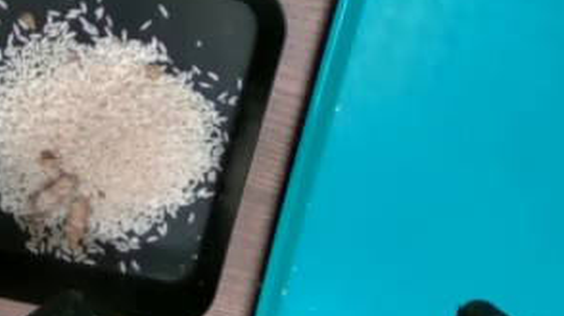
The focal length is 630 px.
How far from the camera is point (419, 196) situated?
14.78 inches

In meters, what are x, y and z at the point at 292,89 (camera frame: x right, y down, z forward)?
(0.006, -0.040, 0.353)

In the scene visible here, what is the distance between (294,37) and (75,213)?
0.511 feet

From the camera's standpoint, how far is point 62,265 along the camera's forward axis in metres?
0.352

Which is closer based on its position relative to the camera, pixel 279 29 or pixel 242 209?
pixel 279 29

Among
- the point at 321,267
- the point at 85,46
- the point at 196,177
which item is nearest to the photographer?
the point at 85,46

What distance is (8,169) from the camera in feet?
1.105

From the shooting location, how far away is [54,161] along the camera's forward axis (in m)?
0.338

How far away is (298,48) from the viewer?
34.8 cm

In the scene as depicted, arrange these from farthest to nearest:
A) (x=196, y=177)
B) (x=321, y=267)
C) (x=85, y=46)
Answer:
(x=321, y=267) → (x=196, y=177) → (x=85, y=46)

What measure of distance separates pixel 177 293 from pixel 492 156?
0.664 feet

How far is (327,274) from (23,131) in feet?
0.627

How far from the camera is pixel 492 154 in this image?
0.376 m

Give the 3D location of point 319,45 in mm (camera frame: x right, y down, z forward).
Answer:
(21, -64, 349)

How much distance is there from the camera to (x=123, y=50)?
33.2 cm

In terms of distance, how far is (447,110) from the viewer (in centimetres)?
36.6

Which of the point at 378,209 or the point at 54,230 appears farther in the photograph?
the point at 378,209

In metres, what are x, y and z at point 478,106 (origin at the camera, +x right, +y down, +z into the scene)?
(0.116, -0.031, 0.368)

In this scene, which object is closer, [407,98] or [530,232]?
[407,98]

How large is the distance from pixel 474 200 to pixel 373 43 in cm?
11.5

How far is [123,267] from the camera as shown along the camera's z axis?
1.177 feet

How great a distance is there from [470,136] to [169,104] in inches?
6.99

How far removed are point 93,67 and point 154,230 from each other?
97 mm
